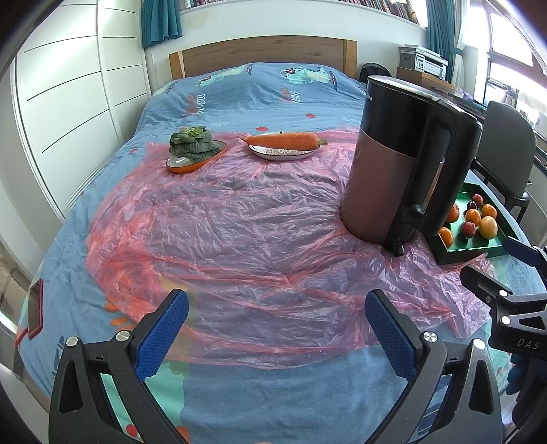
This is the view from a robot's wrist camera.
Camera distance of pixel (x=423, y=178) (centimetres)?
19.6 cm
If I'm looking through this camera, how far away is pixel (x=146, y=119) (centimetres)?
93.8 cm
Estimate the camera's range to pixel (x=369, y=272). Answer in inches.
9.8 in
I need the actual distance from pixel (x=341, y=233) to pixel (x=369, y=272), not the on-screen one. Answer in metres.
0.084 m
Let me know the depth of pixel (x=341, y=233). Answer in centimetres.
31.4 cm
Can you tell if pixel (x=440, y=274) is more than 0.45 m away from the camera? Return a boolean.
false
